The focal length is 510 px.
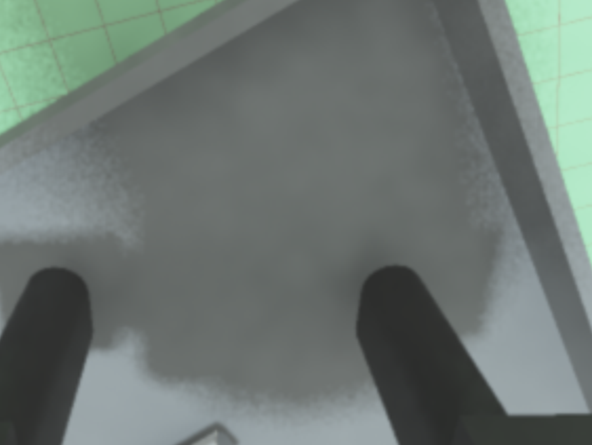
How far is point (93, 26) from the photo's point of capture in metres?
0.089

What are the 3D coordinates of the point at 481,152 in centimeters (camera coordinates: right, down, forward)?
(3.8, -1.5, 11.4)

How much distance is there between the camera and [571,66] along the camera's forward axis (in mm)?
112

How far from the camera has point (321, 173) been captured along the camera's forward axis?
109 millimetres

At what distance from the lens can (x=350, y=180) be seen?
0.365 ft

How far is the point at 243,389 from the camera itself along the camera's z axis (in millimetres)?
133

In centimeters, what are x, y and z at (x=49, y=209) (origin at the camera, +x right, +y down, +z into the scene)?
(-5.1, -0.2, 10.1)

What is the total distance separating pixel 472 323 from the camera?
5.37 inches

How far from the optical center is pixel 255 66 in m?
0.096

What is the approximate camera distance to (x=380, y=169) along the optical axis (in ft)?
0.366
